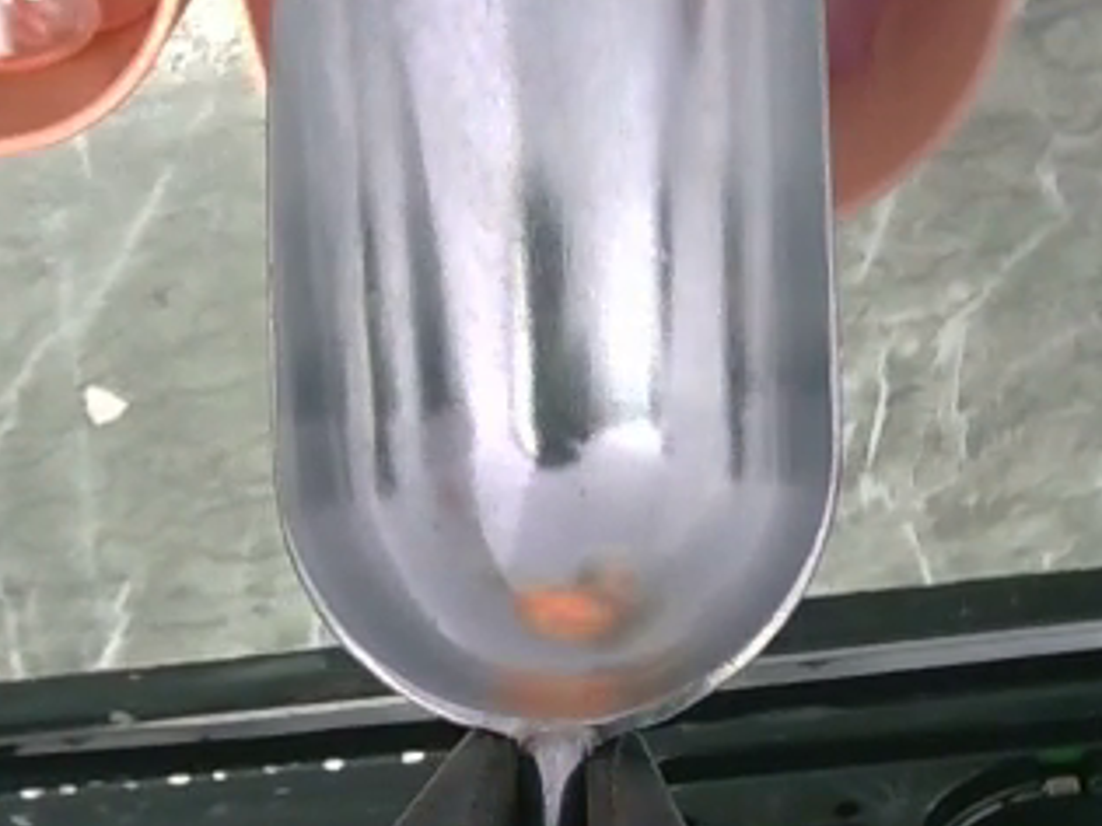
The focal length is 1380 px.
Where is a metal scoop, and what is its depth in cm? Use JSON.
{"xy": [557, 442], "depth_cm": 12.7}
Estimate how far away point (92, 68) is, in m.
0.197
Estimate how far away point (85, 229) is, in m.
0.248
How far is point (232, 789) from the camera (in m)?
0.352
